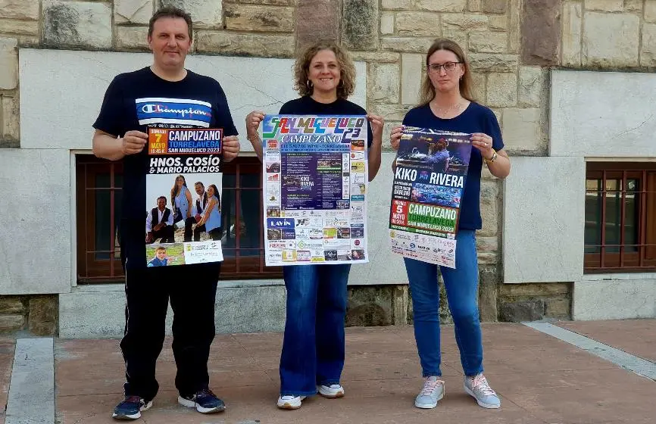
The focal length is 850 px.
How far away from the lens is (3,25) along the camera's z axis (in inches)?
233

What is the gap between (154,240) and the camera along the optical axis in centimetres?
417

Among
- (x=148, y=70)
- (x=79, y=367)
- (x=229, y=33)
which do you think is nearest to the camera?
(x=148, y=70)

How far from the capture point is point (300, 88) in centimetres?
461

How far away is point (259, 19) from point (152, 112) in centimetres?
247

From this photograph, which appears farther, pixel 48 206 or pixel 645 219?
pixel 645 219

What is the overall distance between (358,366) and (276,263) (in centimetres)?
132

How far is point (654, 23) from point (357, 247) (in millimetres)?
4036

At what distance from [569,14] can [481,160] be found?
2985mm

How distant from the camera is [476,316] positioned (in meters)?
4.50

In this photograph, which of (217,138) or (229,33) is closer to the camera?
(217,138)

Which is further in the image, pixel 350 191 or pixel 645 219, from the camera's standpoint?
pixel 645 219

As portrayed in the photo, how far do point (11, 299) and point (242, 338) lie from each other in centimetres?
167

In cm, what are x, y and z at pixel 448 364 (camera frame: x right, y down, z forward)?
(77, 98, 550)

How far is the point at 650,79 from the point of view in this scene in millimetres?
7074

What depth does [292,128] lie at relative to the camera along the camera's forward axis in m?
4.47

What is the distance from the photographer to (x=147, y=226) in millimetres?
4176

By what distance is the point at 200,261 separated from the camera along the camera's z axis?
4.24m

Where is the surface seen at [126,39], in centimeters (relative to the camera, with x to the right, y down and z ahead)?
(-144, -124, 612)

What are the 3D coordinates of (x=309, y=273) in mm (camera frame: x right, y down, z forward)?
(-97, 324, 4477)

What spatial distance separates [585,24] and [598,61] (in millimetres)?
324

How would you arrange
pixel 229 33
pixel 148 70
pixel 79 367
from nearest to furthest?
pixel 148 70, pixel 79 367, pixel 229 33

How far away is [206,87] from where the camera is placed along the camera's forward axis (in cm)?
430
